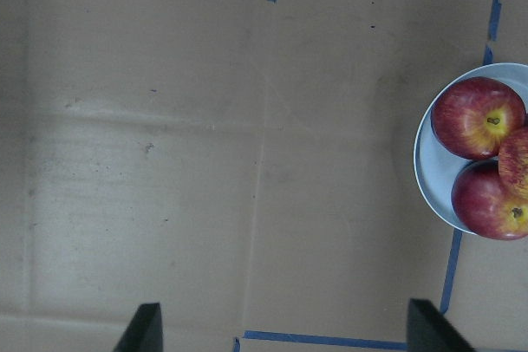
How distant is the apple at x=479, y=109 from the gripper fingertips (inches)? 12.0 inches
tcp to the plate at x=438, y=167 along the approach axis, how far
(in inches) 11.2 inches
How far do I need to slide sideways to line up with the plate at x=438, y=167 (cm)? 19.2 centimeters right
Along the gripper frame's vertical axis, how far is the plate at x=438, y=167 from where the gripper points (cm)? 3.0 centimeters up
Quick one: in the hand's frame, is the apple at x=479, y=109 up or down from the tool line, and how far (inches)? 3.6 inches up
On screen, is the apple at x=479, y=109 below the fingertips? no
